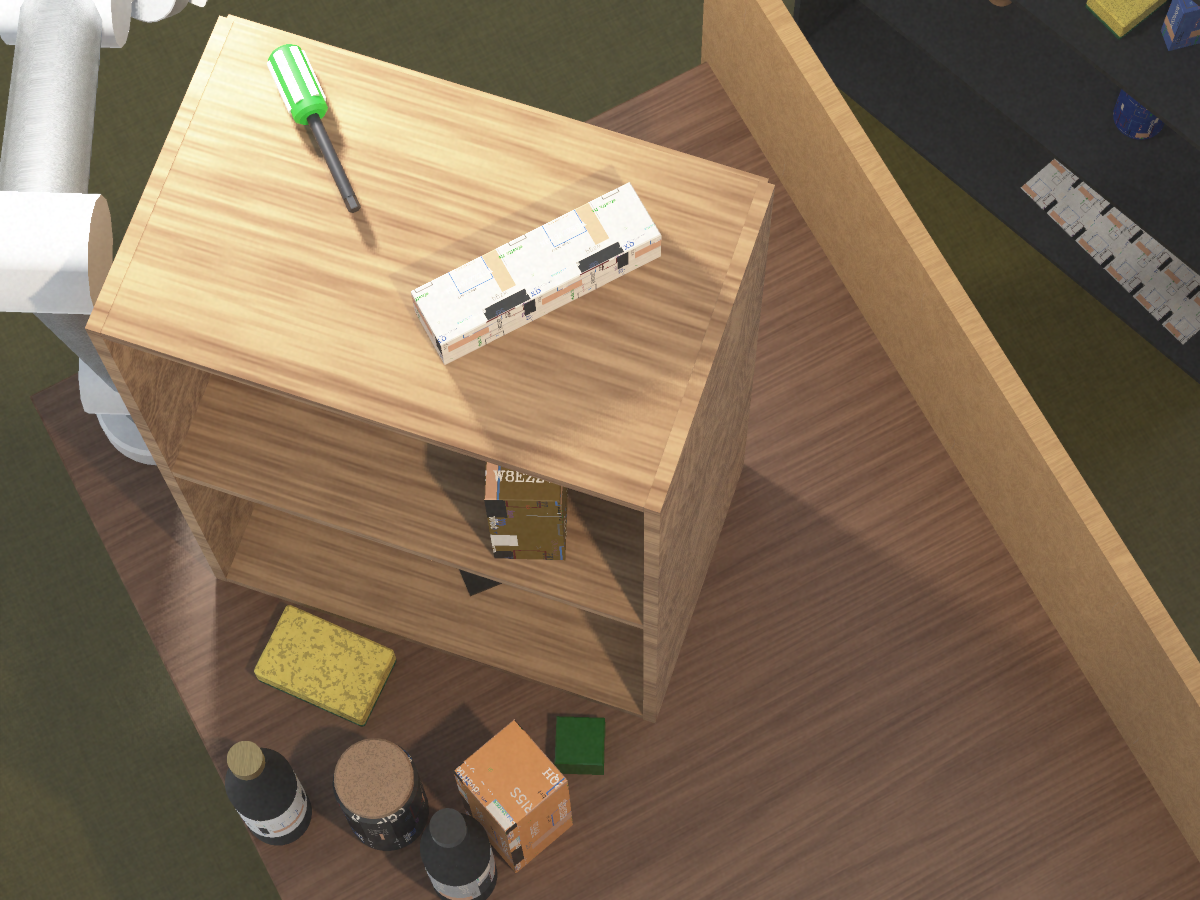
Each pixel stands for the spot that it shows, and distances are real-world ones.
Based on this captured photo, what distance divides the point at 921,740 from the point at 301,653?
0.58 meters

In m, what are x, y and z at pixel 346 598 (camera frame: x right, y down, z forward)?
(-0.237, 0.139, 2.554)

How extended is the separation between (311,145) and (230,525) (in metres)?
0.60

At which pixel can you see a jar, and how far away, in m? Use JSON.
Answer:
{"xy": [381, 794], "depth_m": 2.350}

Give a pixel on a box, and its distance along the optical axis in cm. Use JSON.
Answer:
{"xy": [515, 795], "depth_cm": 230.4}

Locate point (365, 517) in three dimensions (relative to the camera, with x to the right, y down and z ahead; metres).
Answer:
(-0.193, 0.056, 2.248)

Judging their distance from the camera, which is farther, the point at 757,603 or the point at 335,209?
the point at 757,603

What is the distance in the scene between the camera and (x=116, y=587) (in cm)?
344.1

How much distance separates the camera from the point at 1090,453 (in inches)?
137.01

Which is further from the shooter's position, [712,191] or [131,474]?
[131,474]

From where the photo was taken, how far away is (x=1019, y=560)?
8.369 ft

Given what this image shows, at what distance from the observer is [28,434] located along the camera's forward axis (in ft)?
11.51

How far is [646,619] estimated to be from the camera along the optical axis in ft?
7.19

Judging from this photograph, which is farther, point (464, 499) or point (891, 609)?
point (891, 609)

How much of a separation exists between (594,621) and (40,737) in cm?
110.0

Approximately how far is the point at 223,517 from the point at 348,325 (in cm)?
56.2

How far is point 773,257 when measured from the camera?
267.2cm

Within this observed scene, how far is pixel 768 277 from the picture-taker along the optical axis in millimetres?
2665

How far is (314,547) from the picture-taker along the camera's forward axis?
2.57 metres
